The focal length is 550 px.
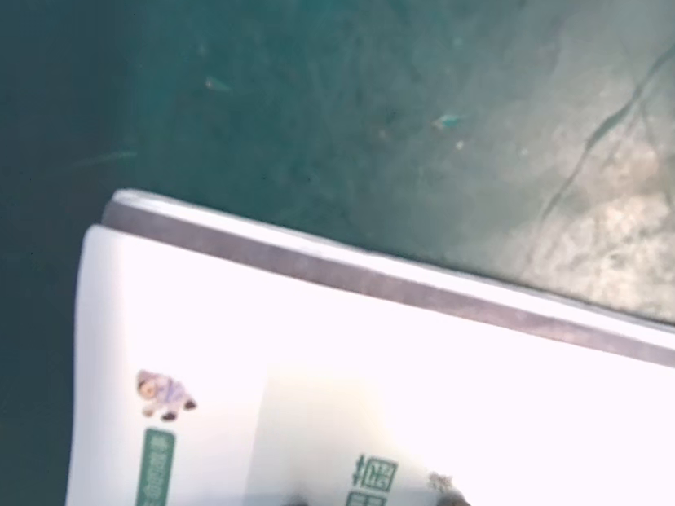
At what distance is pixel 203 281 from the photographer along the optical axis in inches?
3.38

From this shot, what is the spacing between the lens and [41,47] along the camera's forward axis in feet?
0.25

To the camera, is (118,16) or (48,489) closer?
(118,16)

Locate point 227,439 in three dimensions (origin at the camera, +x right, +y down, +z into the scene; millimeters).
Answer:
(-17, 28, 95)

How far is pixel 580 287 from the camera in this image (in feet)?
0.27

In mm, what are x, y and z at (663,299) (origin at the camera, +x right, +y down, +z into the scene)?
(51, 7, 83)

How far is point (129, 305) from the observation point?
0.289 feet

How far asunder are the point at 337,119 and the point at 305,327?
1.19 inches

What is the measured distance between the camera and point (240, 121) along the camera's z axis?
78 mm

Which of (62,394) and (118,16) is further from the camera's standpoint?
(62,394)

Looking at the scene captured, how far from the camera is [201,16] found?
74 mm

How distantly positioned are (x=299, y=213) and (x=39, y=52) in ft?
0.14

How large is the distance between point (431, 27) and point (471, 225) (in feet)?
0.09

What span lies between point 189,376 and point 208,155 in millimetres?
33

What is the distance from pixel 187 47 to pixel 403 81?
0.100 feet

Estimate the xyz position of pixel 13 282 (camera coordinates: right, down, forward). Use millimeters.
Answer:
(-50, 3, 90)

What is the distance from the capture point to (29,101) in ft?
0.26

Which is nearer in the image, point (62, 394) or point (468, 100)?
point (468, 100)

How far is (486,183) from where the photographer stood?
79mm

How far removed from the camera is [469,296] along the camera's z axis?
83 mm

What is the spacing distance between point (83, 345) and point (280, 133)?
4.5 centimetres
